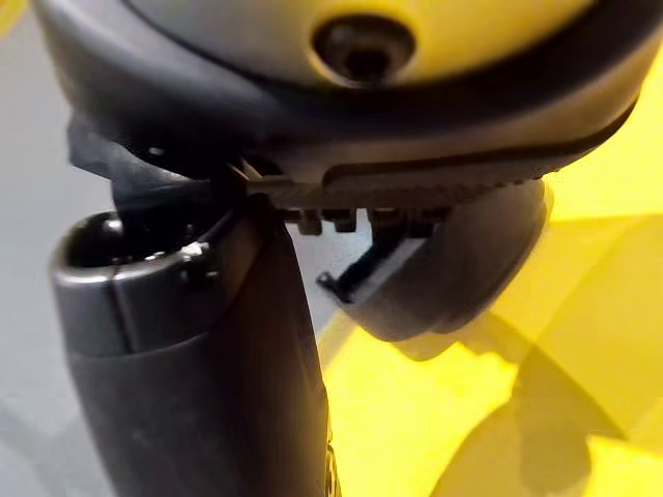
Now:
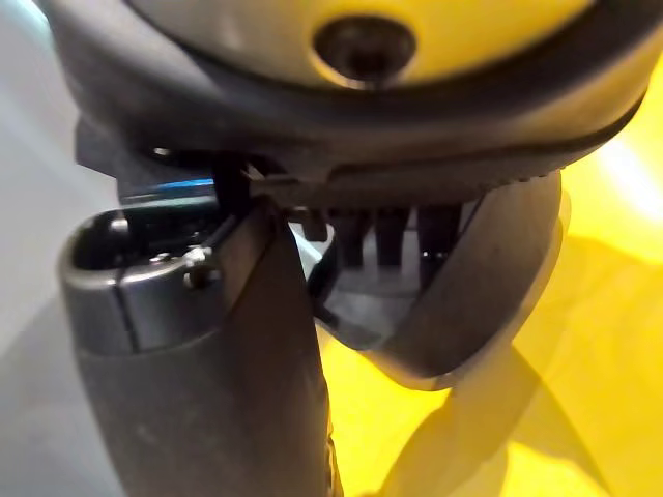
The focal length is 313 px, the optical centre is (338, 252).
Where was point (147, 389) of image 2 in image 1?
on the gripper
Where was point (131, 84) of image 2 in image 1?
on the gripper
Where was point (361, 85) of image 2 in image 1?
moved
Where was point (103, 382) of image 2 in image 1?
on the gripper
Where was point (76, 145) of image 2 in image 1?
on the gripper
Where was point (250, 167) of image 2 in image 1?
on the gripper
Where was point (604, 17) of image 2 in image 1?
on the gripper
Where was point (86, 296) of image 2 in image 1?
on the gripper
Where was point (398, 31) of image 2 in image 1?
on the gripper
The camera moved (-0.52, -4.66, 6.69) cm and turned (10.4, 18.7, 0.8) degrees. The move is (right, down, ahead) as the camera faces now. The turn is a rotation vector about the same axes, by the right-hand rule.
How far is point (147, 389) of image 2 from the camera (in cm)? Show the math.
Same point in image 1: it moves with the camera, so can't triangulate
Depth ≈ 4.7 cm
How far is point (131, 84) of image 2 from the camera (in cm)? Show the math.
Same point in image 1: it moves with the camera, so can't triangulate
Depth ≈ 4.7 cm
